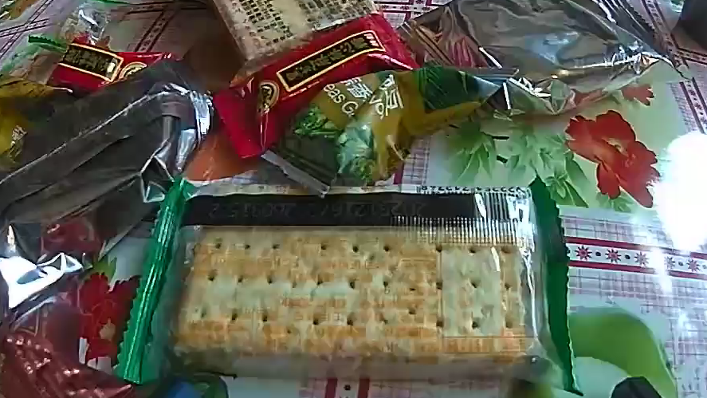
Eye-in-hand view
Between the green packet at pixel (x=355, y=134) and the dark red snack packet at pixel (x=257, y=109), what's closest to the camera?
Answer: The green packet
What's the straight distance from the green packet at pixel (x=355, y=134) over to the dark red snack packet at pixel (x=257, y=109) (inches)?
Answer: 2.1 inches
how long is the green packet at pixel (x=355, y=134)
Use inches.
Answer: 2.1 inches
